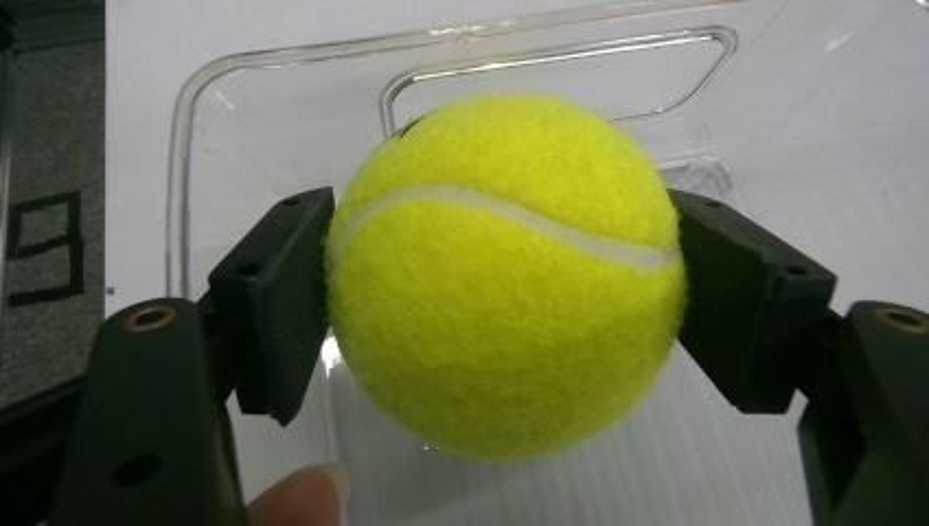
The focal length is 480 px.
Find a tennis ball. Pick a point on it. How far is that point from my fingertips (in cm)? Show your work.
Where the fingertips would meet: at (485, 242), depth ≈ 10.8 cm
Tennis ball: at (505, 266), depth ≈ 7.3 cm
Ahead = object depth - fingertip depth = 7.3 - 10.8 = -3.5 cm
Right of the fingertips ≈ 0.1 cm
Down from the fingertips ≈ 0.5 cm
Total distance = √(ahead² + right² + down²) = √((-3.5)² + 0.1² + 0.5²) = 3.5 cm
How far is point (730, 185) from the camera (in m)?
0.164
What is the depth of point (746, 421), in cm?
13.8
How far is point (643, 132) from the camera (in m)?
0.168
